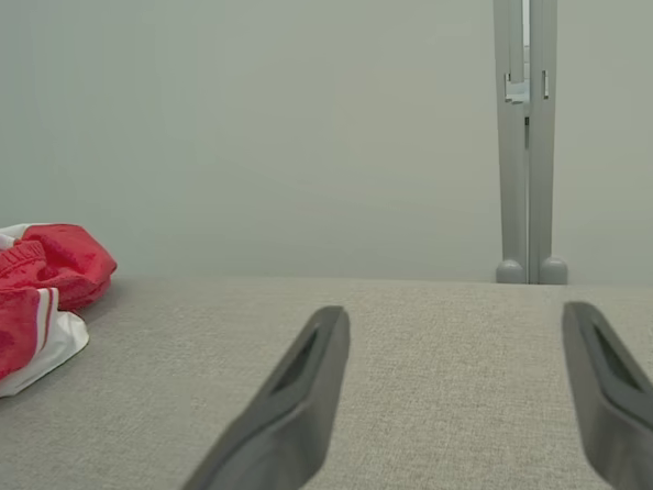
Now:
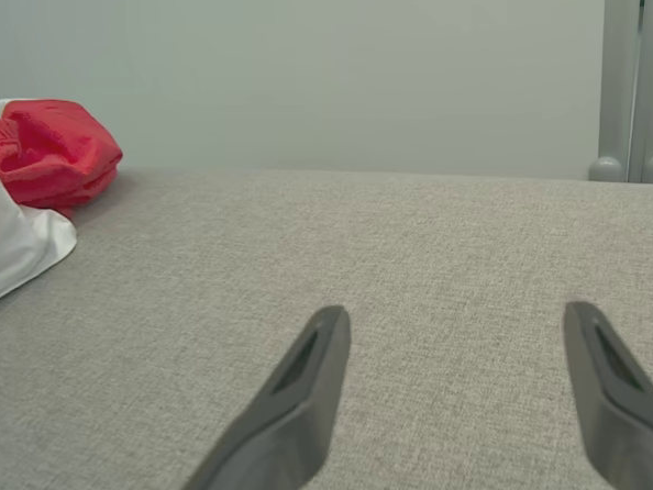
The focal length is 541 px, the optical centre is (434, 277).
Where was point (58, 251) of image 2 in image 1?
[77, 343]
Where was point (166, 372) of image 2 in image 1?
[186, 422]
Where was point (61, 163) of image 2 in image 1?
[76, 274]
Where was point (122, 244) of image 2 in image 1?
[129, 337]
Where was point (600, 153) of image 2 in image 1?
[504, 256]
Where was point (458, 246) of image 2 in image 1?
[389, 331]
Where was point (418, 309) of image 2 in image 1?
[362, 373]
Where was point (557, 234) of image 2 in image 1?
[457, 320]
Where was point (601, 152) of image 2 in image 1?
[505, 255]
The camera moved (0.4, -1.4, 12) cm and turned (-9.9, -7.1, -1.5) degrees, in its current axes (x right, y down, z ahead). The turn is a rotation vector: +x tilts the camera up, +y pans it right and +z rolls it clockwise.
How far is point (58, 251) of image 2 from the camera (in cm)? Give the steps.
Match in image 1: (77, 343)
Lens distortion: small
With the camera's turn undone = (77, 343) rotated by (9.9, 7.1, 1.5) degrees = (167, 240)
Parallax in x = 167 − 58 = 109 px
Pixels from centre = 167 − 434 = -267 px
Depth = (focal length × move right − pixels from centre × move ahead) / parallax = (541 × 0.4 − (-267) × 12) / 109 = (216.4 − (-3204)) / 109 = 3420.4 / 109 = 31.4 cm
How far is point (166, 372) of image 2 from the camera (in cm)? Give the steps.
Match in image 1: (186, 422)
Lens distortion: small
With the camera's turn undone = (186, 422) rotated by (9.9, 7.1, 1.5) degrees = (267, 316)
Parallax in x = 267 − 166 = 101 px
Pixels from centre = 267 − 434 = -167 px
Depth = (focal length × move right − pixels from centre × move ahead) / parallax = (541 × 0.4 − (-167) × 12) / 101 = (216.4 − (-2004)) / 101 = 2220.4 / 101 = 22.0 cm
